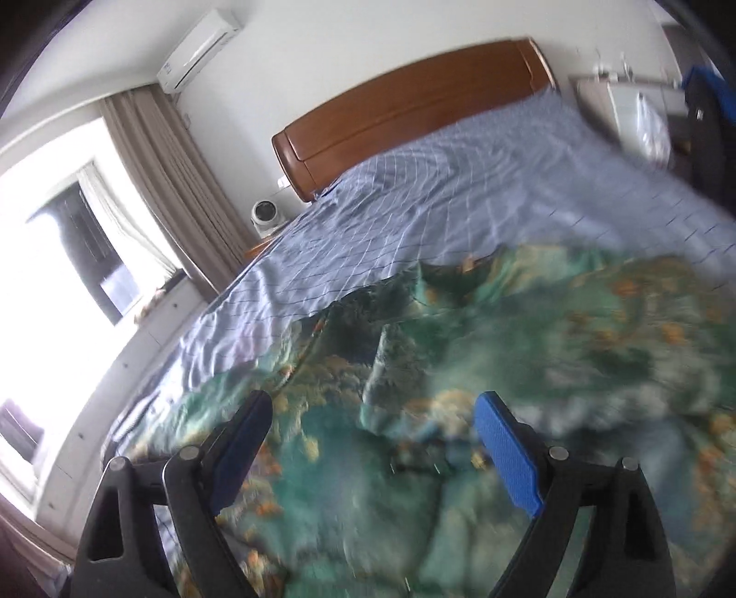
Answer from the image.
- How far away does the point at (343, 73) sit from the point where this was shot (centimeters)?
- About 129.8 cm.
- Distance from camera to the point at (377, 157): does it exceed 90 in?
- no
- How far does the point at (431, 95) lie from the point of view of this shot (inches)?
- That's 47.7 in.
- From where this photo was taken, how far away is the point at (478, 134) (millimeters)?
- The camera is 1099 mm from the point at (478, 134).
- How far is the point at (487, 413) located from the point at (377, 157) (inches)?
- Around 61.2 in, point to point.
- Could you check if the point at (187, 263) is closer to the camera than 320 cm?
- yes
